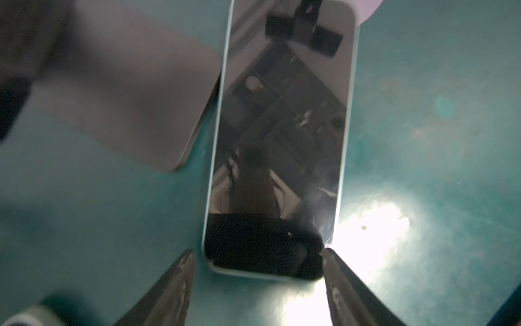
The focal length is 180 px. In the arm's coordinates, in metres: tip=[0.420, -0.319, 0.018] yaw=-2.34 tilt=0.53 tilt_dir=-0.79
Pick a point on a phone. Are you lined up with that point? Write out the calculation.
Phone: pixel (286, 91)
Where the gripper would land: (255, 258)
Gap right in the image ≈ 0.018 m
Gap up in the image ≈ 0.085 m
Image right, in the arm's axes = (cos(yaw), sin(yaw)) = (cos(-2.34), sin(-2.34)) = (-0.696, -0.718)
Image up, in the arm's axes = (-sin(yaw), cos(yaw)) = (0.718, -0.696)
Move = gap right × image right + gap up × image up = 0.018 × (-0.696, -0.718) + 0.085 × (0.718, -0.696) = (0.049, -0.072) m
Goal = tip + move = (0.420, -0.319) + (0.049, -0.072) = (0.469, -0.391) m
Length of the move = √(0.049² + (-0.072)²) = 0.087 m
Lined up (within 0.02 m)? 0.087 ≥ 0.02, so no
